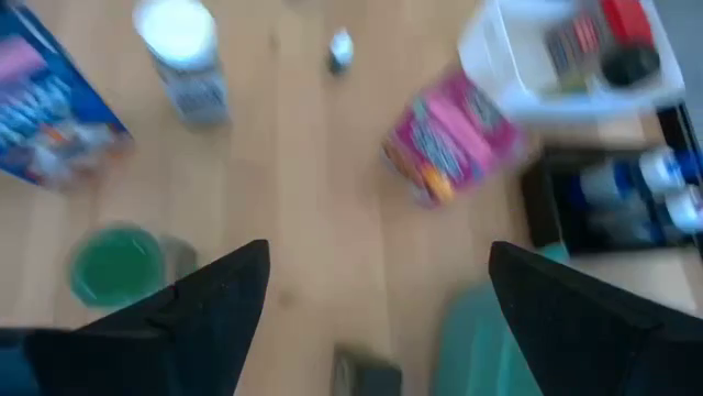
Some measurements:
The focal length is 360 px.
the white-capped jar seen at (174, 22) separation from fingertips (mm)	212
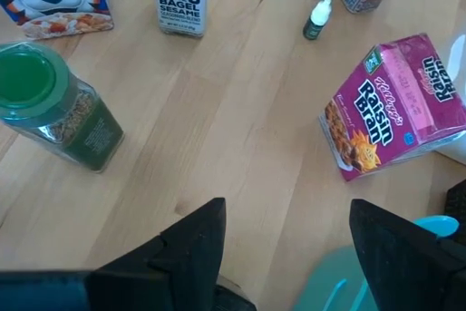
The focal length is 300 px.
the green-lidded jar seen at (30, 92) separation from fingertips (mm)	145
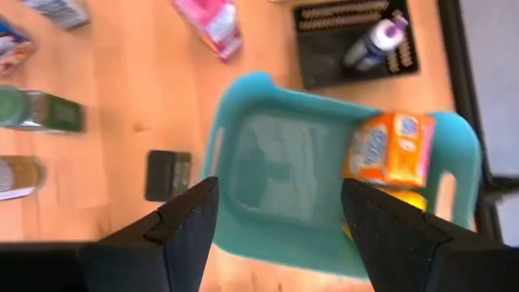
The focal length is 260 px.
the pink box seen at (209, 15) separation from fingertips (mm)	220
